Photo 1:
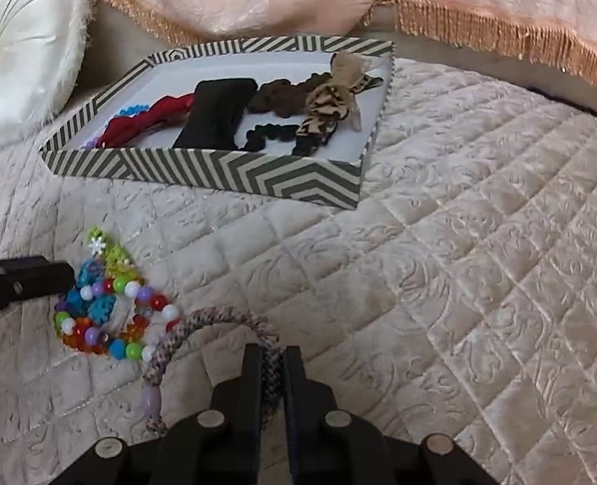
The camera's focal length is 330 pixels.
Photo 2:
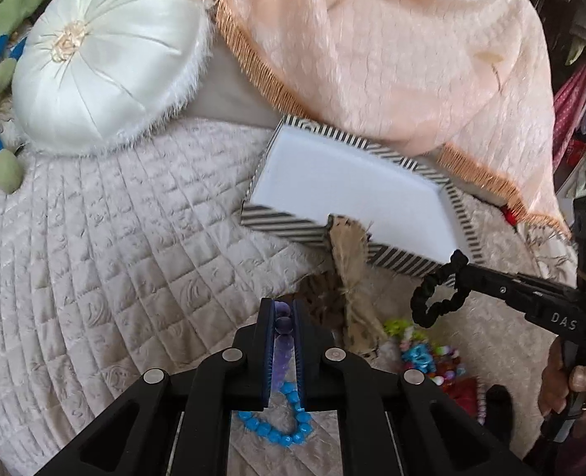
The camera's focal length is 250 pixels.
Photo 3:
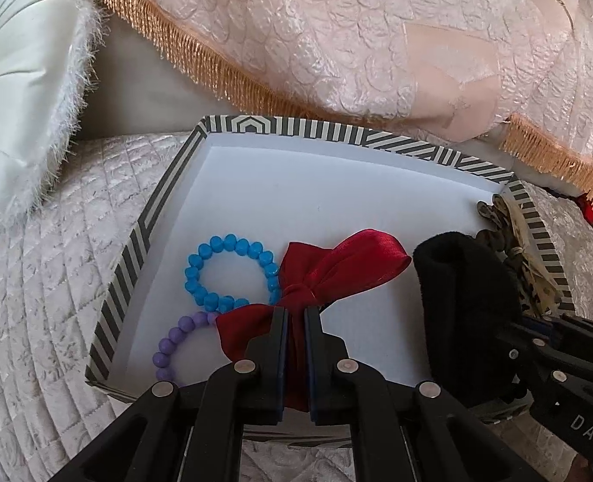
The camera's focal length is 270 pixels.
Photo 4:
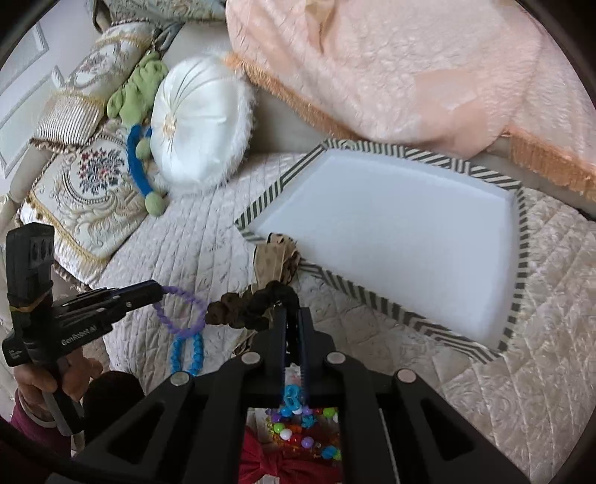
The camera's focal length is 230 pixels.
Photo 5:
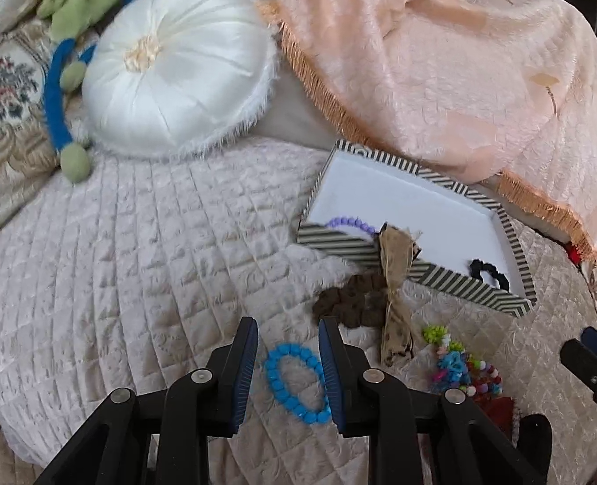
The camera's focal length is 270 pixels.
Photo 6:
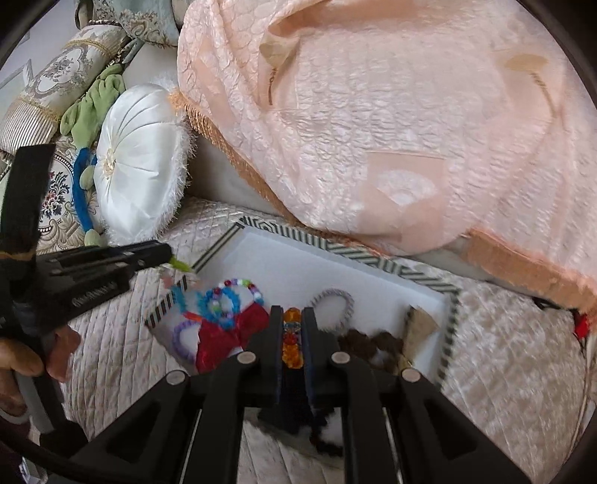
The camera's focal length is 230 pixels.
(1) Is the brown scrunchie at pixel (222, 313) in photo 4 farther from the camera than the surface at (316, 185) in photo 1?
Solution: yes
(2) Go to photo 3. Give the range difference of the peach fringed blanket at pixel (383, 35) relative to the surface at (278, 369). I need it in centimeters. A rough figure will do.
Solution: about 10 cm
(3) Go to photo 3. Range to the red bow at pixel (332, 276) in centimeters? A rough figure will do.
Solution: about 14 cm
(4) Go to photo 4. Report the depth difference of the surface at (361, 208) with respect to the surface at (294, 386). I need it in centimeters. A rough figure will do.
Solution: about 12 cm
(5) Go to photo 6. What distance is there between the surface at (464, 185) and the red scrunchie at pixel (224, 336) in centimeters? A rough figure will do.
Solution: about 30 cm
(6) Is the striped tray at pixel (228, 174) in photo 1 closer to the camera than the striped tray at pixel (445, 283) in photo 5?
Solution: yes
